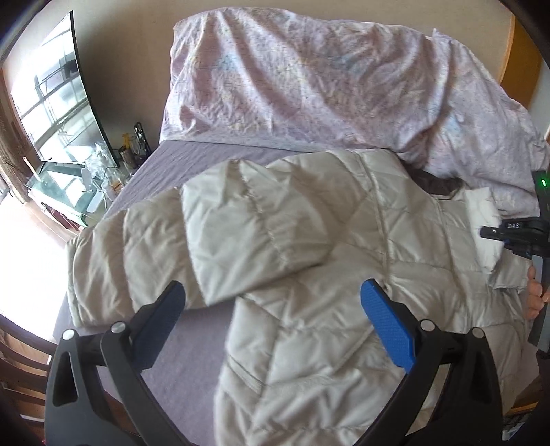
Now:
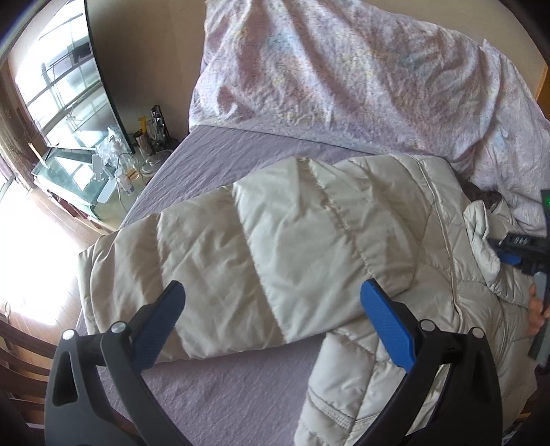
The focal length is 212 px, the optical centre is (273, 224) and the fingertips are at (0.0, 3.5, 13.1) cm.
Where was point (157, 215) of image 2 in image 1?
[125, 211]
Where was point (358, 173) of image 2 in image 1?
[284, 168]
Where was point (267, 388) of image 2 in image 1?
[195, 348]
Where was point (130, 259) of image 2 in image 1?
[103, 242]
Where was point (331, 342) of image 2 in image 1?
[240, 305]
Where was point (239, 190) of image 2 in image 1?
[184, 189]
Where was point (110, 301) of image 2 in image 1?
[86, 274]
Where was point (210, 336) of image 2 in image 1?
[150, 296]
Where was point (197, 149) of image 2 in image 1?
[162, 159]
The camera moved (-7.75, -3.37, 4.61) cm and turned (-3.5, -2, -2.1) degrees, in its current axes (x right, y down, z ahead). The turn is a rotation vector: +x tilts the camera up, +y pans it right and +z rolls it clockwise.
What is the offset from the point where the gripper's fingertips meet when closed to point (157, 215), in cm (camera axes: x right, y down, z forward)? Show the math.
In image 1: (125, 211)
Lens distortion: too large to triangulate
Depth ≈ 22.2 cm
Right of the camera ≈ -13.6 cm
Down from the camera ≈ -1.1 cm
From the fingertips = (right, down, depth) − fingertips = (-13.6, -1.1, 22.2) − (0.0, 3.5, 13.1) = (-13.6, -4.6, 9.1) cm
If I closed now, would that point be between the fingertips? no
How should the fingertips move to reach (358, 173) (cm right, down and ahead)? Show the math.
In image 1: (284, 168)
Lens distortion: too large to triangulate
Depth ≈ 24.6 cm
Right of the camera ≈ 10.7 cm
Down from the camera ≈ -6.4 cm
From the fingertips = (right, down, depth) − fingertips = (10.7, -6.4, 24.6) − (0.0, 3.5, 13.1) = (10.7, -9.9, 11.5) cm
If I closed now, would that point be between the fingertips? no
